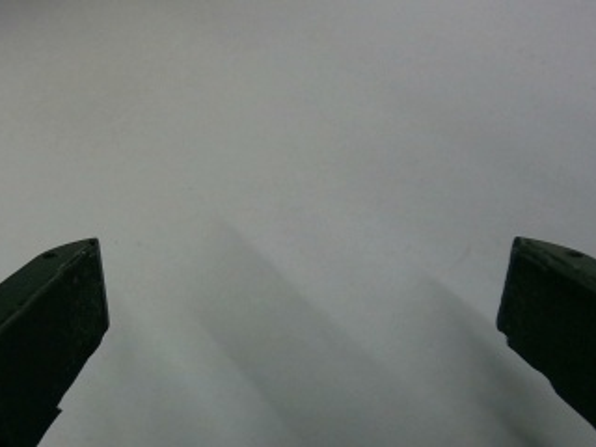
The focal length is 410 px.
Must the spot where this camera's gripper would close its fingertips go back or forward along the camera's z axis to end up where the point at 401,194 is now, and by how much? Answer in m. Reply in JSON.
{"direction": "forward", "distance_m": 0.026}

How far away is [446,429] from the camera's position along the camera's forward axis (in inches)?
4.13

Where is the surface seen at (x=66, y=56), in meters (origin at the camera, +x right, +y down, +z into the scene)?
(-0.117, -0.084, 0.194)

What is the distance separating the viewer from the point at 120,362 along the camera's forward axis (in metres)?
0.12

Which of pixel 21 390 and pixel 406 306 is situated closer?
pixel 21 390

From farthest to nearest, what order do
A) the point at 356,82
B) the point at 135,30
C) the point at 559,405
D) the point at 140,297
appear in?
the point at 135,30
the point at 356,82
the point at 140,297
the point at 559,405

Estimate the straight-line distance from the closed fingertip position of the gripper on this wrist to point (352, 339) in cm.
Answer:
3.2

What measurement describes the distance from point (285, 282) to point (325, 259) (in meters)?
0.01

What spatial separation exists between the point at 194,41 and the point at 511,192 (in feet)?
0.49

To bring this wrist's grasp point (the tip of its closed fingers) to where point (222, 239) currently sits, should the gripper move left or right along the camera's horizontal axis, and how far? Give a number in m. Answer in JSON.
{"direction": "left", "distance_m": 0.025}

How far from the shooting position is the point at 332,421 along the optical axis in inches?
4.23

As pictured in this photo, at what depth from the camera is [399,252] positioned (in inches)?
5.07

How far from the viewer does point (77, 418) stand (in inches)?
4.41

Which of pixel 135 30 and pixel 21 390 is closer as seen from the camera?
pixel 21 390

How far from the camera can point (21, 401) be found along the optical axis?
5.7 cm

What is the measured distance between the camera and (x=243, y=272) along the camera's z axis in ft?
0.43

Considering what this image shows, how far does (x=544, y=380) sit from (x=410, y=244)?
0.05 metres

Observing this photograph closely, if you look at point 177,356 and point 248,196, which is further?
point 248,196

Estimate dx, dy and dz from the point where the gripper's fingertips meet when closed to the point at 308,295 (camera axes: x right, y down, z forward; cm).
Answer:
(0.4, 1.5, 1.2)

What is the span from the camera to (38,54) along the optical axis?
0.20 meters

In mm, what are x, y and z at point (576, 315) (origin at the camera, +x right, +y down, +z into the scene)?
(48, 16, 74)

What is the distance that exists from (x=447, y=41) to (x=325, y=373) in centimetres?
14.0

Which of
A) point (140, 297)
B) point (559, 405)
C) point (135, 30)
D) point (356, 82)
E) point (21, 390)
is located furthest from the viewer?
point (135, 30)

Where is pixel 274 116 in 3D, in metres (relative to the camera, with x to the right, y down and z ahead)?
(-0.010, -0.043, 0.160)

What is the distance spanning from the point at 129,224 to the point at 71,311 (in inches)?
2.99

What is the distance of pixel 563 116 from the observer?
5.81 inches
